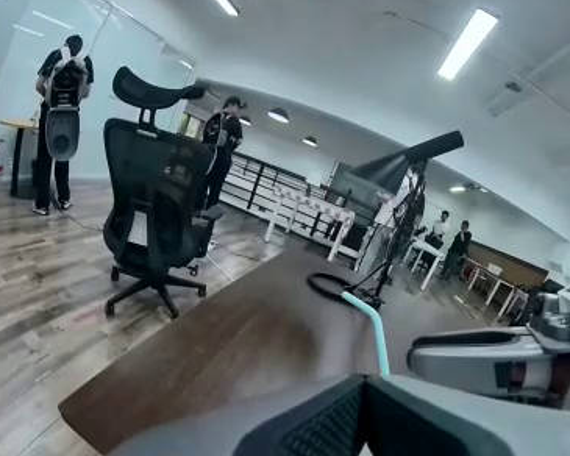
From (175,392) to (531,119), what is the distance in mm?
4610

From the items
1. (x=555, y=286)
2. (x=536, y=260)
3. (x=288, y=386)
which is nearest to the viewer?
(x=288, y=386)

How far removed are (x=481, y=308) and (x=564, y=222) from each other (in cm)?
235.0

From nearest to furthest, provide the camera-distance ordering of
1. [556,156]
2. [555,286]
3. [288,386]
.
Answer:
[288,386]
[555,286]
[556,156]

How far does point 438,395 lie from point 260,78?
4574mm

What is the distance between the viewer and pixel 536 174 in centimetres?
249.1

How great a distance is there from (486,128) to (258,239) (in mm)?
3876

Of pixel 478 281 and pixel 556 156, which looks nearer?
pixel 556 156

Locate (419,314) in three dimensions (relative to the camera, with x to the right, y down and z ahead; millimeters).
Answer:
(390, 259, 591)

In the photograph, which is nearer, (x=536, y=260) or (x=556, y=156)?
(x=556, y=156)

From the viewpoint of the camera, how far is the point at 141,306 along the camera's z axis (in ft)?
4.386

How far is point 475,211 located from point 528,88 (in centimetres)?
271.4

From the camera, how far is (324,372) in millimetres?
294

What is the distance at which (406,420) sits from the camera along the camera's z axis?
57 mm

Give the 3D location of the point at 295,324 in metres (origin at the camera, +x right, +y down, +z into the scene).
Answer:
(0.014, 0.169, 0.402)

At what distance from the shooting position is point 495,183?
9.158ft

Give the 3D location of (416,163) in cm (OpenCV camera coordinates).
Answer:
(31.0, -16.9, 51.2)

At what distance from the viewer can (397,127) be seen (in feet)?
10.565

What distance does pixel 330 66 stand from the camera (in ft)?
11.112

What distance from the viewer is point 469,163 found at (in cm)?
291.6

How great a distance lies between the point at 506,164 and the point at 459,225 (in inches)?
62.95

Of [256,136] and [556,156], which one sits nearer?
[556,156]

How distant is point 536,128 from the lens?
225.5cm
